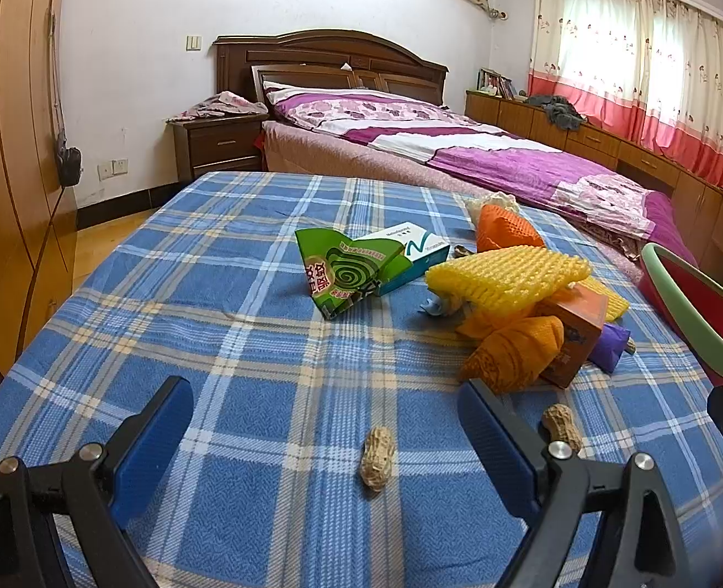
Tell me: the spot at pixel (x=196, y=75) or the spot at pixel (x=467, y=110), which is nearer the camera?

spot at pixel (x=196, y=75)

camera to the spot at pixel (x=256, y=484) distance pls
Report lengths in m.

0.12

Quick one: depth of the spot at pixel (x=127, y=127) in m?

1.35

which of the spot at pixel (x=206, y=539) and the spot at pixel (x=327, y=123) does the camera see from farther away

spot at pixel (x=327, y=123)

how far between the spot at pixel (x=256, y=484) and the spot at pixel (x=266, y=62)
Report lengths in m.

2.20

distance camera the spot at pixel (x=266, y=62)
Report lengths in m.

1.66

